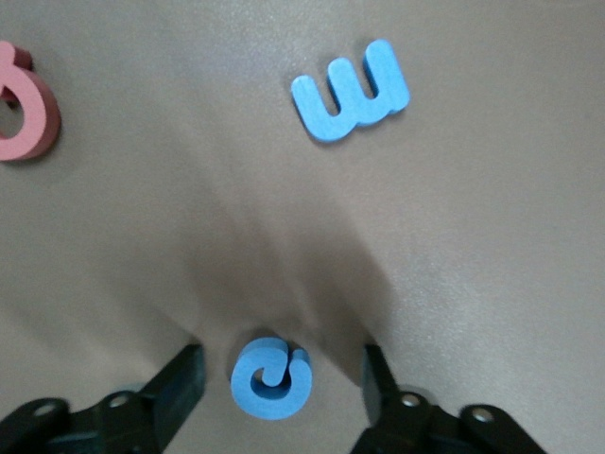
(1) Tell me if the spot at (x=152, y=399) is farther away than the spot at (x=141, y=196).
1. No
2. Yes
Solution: 1.
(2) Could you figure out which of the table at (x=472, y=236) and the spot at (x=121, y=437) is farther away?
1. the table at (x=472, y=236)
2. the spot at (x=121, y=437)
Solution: 1.
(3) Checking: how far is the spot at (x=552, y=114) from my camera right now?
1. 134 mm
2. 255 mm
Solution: 1.
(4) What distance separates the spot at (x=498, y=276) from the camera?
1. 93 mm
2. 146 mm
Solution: 2.
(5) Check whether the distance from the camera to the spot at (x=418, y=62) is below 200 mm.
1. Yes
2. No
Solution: 1.
